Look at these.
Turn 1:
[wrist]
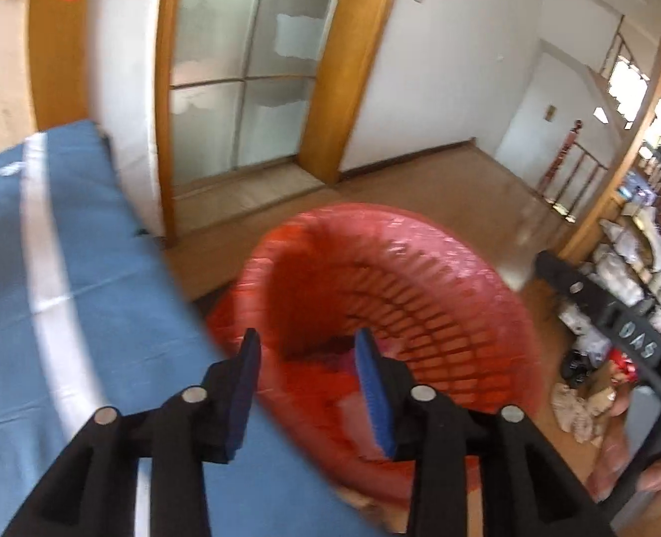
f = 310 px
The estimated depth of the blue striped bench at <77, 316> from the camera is 14 cm.
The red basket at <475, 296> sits 32 cm from the camera.
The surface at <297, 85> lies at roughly 138 cm from the camera.
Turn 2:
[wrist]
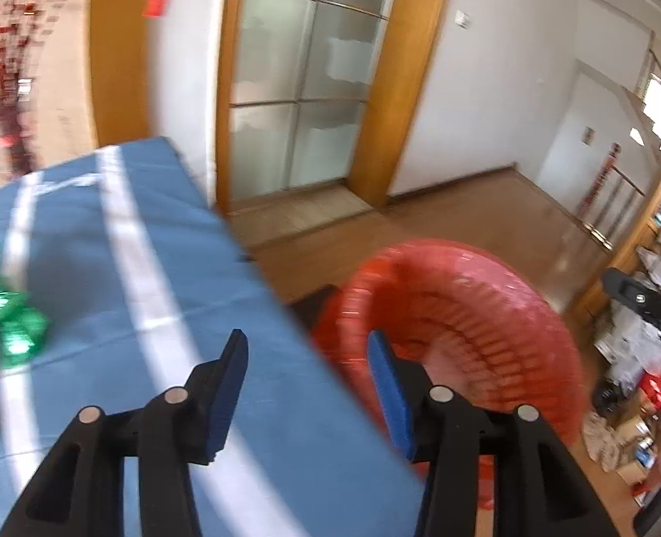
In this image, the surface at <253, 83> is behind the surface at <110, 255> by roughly 85 cm.
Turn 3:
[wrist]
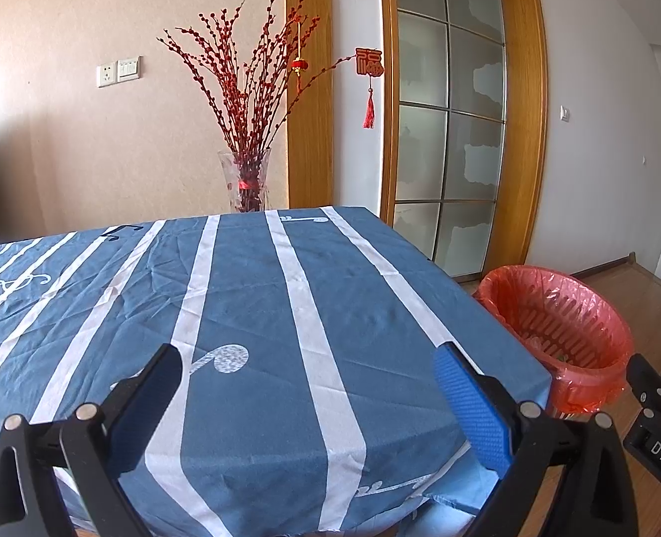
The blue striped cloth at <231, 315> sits 32 cm from the camera.
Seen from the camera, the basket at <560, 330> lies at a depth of 46 cm.
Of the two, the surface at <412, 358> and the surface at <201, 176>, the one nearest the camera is the surface at <412, 358>.
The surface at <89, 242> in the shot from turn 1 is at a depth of 18 cm.
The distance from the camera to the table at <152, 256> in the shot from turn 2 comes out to 23 cm.
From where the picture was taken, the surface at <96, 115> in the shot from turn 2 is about 53 cm away.
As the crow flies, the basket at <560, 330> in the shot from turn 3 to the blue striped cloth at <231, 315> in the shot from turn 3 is 57 cm.
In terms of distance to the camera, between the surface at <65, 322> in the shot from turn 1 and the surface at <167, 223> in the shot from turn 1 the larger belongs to the surface at <167, 223> in the shot from turn 1.
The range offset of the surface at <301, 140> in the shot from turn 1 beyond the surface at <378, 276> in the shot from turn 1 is 130 cm.
